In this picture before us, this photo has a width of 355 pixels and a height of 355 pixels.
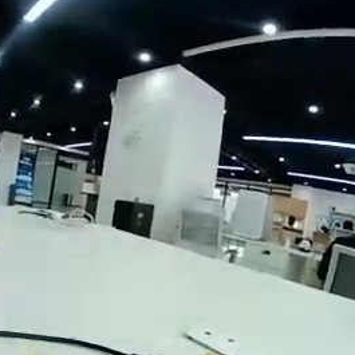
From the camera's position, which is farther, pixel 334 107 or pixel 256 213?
pixel 334 107

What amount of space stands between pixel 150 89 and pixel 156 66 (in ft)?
1.696

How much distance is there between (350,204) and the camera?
18.016 feet

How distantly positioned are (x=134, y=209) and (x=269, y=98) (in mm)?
2628

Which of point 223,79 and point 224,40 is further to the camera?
point 223,79

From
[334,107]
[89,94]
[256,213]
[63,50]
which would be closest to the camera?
[256,213]

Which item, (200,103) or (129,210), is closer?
(129,210)

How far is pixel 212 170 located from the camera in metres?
3.544

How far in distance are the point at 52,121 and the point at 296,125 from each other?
459.1 centimetres

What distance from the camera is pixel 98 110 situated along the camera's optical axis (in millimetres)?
4983

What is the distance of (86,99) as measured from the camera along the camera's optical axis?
4.626 metres

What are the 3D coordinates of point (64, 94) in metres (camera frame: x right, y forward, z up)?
(-1.831, 4.420, 1.484)

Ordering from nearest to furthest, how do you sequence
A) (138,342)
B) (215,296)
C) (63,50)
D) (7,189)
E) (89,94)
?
(138,342), (215,296), (63,50), (89,94), (7,189)

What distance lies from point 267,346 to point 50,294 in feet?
1.081

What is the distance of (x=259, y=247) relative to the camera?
2.194 metres

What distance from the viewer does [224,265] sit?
2.804 ft

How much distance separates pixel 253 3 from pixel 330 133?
3.006 m

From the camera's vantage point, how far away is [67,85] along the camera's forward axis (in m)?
4.113

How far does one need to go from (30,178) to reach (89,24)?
369.6 cm

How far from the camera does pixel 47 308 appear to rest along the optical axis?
0.312 meters

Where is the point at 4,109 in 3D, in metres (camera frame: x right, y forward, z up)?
(-3.336, 4.798, 1.525)

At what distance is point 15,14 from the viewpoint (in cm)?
235.4

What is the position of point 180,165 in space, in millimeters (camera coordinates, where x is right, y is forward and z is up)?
(31, 3050, 130)
